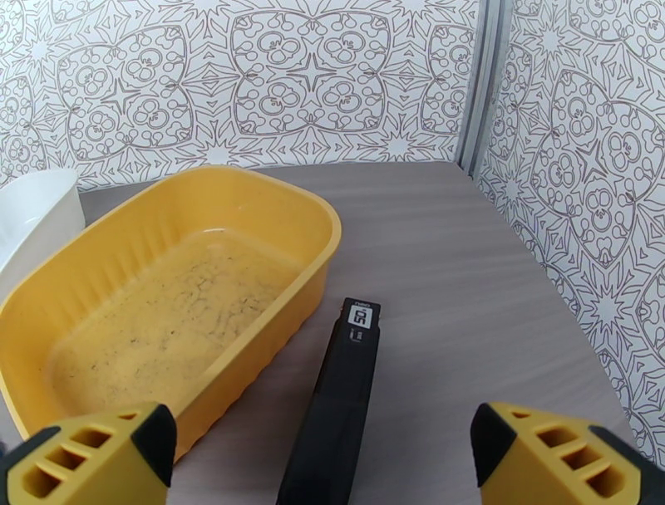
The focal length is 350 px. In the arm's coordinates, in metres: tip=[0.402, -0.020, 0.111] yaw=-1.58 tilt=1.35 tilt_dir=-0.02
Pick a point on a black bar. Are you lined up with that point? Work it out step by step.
Black bar: at (337, 399)
Spot straight below the gripper: (336, 467)
Offset right in the picture ≈ 0.001 m
Offset up in the picture ≈ 0.032 m
Picture right, in the arm's axes = (cos(yaw), sin(yaw)) = (cos(-1.58), sin(-1.58)) = (-0.009, -1.000)
Picture up, in the arm's axes = (-sin(yaw), cos(yaw)) = (1.000, -0.009)
Move = offset right × picture right + offset up × picture up = 0.001 × (-0.009, -1.000) + 0.032 × (1.000, -0.009) = (0.032, -0.001) m
New position = tip + move = (0.402, -0.020) + (0.032, -0.001) = (0.434, -0.021) m
Distance to move = √(0.032² + (-0.001)²) = 0.032 m
Lined up (within 0.02 m)? 0.032 ≥ 0.02, so no
